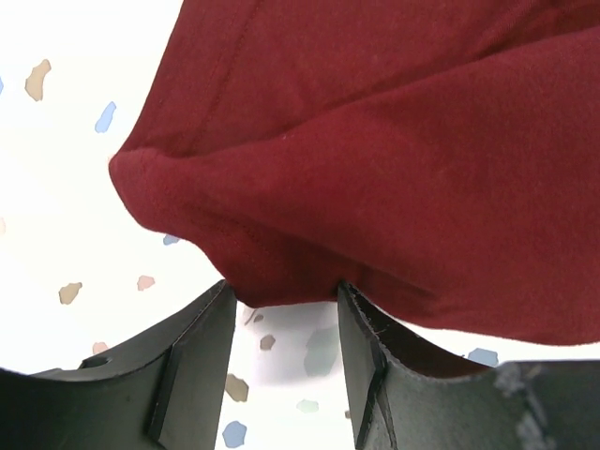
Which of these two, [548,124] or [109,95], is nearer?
[548,124]

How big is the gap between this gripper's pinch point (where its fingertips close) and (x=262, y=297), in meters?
0.014

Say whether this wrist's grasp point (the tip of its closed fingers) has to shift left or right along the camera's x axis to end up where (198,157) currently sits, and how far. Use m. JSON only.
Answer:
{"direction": "left", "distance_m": 0.034}

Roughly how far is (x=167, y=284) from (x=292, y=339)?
63 millimetres

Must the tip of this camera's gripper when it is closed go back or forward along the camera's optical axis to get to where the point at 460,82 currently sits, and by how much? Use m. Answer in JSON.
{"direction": "back", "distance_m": 0.021}

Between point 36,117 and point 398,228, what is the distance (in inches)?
6.50

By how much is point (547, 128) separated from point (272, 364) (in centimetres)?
14.6

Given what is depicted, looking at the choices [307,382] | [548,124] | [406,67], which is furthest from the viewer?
[307,382]

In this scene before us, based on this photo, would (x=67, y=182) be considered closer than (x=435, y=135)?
No

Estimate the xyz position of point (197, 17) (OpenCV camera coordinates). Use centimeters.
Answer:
(-4.5, -8.7, 14.9)

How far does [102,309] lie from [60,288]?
0.89 inches

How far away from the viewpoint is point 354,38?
145mm

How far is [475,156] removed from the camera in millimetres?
132

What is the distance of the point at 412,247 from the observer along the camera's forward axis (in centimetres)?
14.1

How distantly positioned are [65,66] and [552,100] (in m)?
0.192

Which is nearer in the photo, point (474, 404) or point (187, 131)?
point (474, 404)

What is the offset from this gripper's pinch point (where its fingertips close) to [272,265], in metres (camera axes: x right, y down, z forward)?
(-0.006, -0.009, 0.001)

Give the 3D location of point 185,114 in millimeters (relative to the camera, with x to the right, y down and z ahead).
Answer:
(-51, -48, 154)

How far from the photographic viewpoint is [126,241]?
6.57 inches

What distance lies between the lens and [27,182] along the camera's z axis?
0.544ft

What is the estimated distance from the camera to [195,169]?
5.38 inches

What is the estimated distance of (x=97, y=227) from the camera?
0.547 ft

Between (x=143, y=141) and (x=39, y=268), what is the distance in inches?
3.22

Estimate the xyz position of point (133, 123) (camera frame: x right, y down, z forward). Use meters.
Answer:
(-0.075, -0.046, 0.159)

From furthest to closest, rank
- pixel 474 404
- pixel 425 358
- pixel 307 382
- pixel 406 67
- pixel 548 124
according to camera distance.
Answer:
pixel 307 382 > pixel 406 67 > pixel 548 124 > pixel 425 358 > pixel 474 404

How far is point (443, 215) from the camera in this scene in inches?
5.49

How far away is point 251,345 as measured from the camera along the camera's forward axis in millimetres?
170
